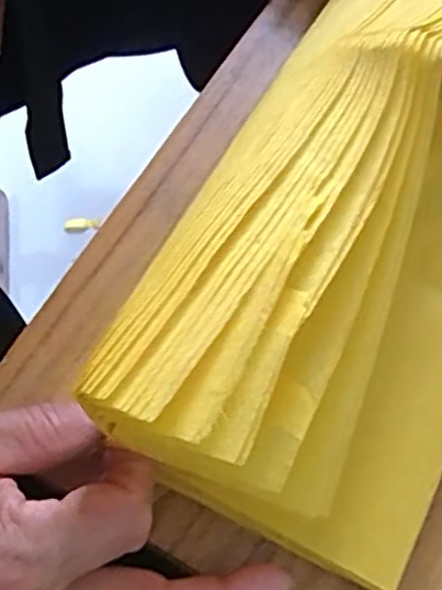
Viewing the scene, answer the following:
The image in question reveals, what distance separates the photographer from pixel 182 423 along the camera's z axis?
0.671 ft

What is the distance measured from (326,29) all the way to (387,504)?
197mm

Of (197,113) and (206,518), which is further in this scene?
(197,113)

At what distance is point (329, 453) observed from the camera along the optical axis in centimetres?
23.5

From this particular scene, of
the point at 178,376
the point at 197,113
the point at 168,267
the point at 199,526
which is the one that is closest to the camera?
the point at 178,376

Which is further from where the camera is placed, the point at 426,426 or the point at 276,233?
the point at 426,426

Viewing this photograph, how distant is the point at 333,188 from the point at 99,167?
600 millimetres

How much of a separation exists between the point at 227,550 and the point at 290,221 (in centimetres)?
11.6

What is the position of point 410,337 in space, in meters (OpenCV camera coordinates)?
(0.070, 0.016, 0.273)

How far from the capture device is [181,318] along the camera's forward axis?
0.720 ft

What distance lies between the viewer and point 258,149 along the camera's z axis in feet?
0.856

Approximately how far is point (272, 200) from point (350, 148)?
0.034 m

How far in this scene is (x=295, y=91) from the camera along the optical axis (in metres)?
0.276

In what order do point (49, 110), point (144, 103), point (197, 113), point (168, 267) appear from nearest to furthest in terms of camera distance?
1. point (168, 267)
2. point (197, 113)
3. point (49, 110)
4. point (144, 103)

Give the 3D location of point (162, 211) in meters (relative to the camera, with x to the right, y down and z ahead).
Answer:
(-0.025, -0.035, 0.314)

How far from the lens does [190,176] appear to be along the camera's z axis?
0.322 m

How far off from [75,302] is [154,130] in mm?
534

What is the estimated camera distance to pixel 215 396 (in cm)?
20.7

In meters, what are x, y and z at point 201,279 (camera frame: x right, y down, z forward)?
(-0.006, -0.005, 0.227)

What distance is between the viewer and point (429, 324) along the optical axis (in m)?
0.277

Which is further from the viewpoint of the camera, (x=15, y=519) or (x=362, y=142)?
(x=362, y=142)

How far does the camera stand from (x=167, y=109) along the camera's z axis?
0.788 metres
